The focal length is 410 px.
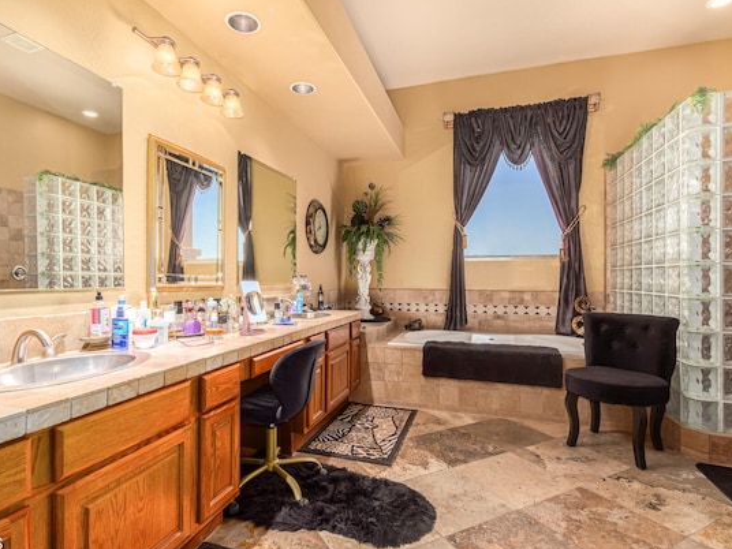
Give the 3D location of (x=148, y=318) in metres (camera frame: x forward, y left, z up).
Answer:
(1.82, 1.01, -0.21)

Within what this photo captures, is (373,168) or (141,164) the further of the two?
(373,168)

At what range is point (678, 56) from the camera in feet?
13.2

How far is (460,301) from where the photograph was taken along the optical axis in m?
4.44

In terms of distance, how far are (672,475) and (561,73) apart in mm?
3724

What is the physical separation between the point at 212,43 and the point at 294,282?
1.87 meters

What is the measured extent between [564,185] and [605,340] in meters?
1.88

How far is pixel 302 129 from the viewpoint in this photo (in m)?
3.78

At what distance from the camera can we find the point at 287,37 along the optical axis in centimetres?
228

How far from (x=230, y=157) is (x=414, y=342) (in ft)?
7.68

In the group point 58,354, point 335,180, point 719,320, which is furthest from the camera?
point 335,180

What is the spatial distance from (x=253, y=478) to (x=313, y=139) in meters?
3.12

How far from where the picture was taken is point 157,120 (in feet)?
6.79

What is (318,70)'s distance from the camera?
105 inches

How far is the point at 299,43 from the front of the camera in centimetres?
234

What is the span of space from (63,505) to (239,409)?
2.74 feet

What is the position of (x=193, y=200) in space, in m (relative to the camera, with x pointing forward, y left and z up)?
(2.34, 1.02, 0.44)

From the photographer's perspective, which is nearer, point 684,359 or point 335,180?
point 684,359

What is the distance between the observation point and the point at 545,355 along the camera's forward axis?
3.24m

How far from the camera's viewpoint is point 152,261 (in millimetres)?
2022

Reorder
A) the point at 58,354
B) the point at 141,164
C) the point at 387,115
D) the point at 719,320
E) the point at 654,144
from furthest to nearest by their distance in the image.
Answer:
the point at 387,115 > the point at 654,144 > the point at 719,320 > the point at 141,164 > the point at 58,354

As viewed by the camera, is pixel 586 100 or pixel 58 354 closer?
pixel 58 354

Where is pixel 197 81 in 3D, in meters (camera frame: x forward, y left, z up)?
(2.11, 0.90, 1.02)
